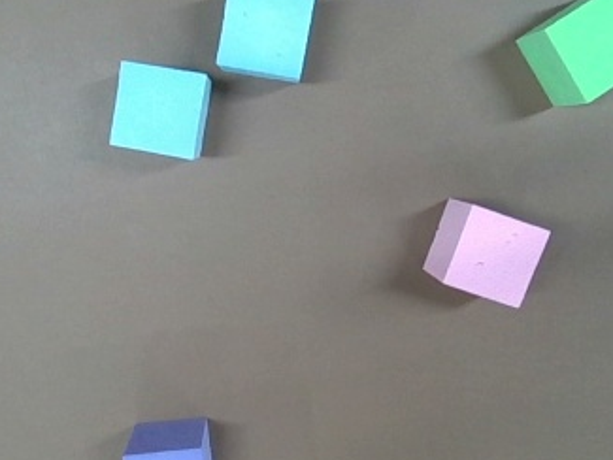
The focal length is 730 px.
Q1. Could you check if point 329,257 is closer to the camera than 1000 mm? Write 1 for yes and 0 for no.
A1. 1

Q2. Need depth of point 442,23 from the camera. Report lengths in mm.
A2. That's 567 mm.

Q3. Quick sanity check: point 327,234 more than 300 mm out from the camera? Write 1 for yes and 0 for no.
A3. 1

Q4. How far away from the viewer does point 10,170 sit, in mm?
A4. The depth is 562 mm.

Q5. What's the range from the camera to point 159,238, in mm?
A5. Around 576 mm.

